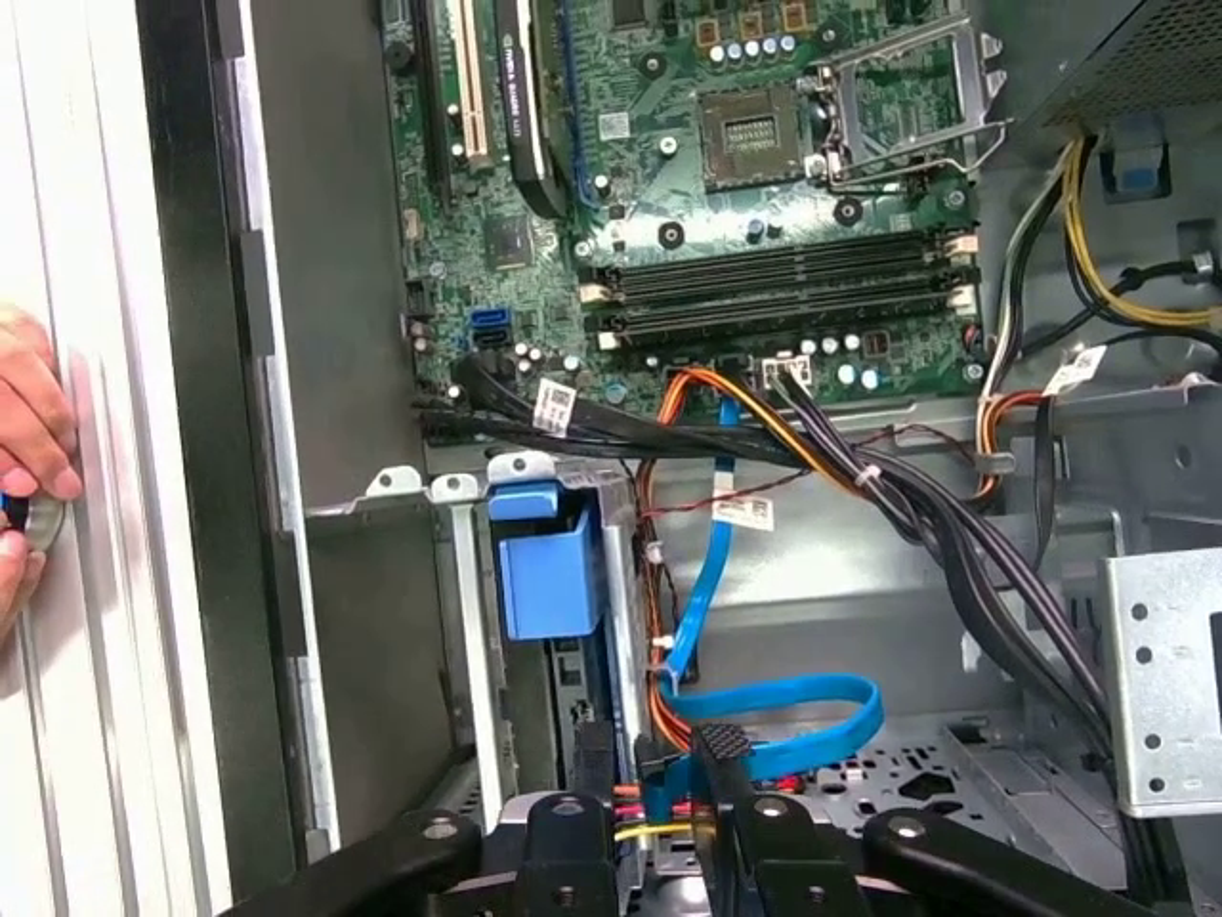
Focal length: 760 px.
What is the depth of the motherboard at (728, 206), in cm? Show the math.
Actual size ≈ 24.8 cm
Edge pixels: (400, 206), (972, 206)
Size in the image = 972 − 400 = 572 px
Depth = focal length × actual size ÷ size in the image = 760 × 24.8 ÷ 572 = 33.0 cm
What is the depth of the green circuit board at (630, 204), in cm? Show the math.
Actual size ≈ 24.5 cm
Edge pixels: (401, 212), (970, 194)
Size in the image = √((970 − 401)² + (212 − 194)²) = 569 px
Depth = focal length × actual size ÷ size in the image = 760 × 24.5 ÷ 569 = 32.7 cm
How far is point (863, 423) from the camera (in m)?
0.327
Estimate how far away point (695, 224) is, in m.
0.328
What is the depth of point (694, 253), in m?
0.328
